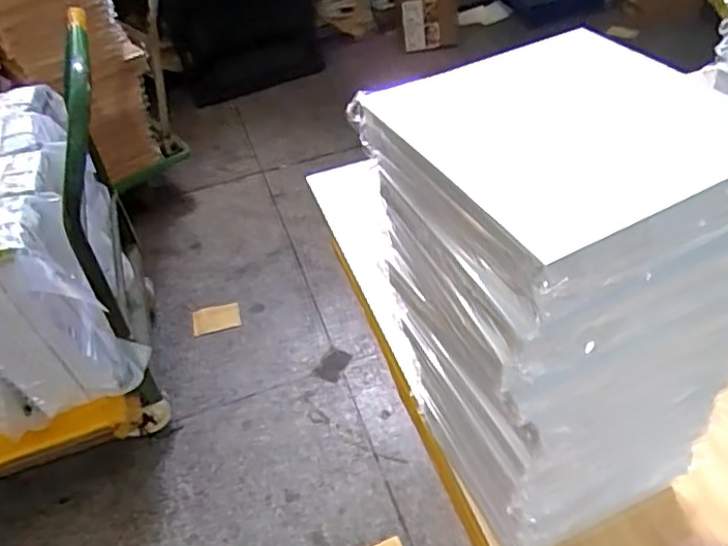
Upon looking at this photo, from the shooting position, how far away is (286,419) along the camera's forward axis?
156.7 cm

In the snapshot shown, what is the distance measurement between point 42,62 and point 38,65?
2.4 cm

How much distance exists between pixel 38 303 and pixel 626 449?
3.388ft

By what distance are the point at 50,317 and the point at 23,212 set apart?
0.626ft

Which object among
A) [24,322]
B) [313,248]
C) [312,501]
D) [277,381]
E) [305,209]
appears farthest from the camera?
[305,209]

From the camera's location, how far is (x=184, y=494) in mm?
1439

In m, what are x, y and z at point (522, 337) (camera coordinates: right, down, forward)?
(0.069, 0.028, 0.276)

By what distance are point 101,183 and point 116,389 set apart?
1.822ft

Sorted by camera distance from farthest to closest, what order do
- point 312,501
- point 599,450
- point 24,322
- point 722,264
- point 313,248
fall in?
1. point 313,248
2. point 312,501
3. point 24,322
4. point 599,450
5. point 722,264

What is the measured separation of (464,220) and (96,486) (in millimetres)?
1416

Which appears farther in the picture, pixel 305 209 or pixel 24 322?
pixel 305 209

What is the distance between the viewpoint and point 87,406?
1.326 m

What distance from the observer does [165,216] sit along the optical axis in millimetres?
2264

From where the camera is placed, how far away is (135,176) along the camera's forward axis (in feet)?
6.849

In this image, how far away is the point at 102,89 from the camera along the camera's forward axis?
186.3cm

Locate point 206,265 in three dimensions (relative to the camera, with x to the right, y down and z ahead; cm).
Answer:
(-49.2, -2.4, 203.4)

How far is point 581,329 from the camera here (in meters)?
0.284

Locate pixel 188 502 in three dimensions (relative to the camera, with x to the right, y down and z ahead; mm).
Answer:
(-384, 504, 1428)

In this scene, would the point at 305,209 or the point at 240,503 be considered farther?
the point at 305,209

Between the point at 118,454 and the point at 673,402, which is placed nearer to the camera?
the point at 673,402

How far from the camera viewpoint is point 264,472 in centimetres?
147.4

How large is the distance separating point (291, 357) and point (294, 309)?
0.515 feet

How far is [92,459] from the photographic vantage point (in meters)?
1.501
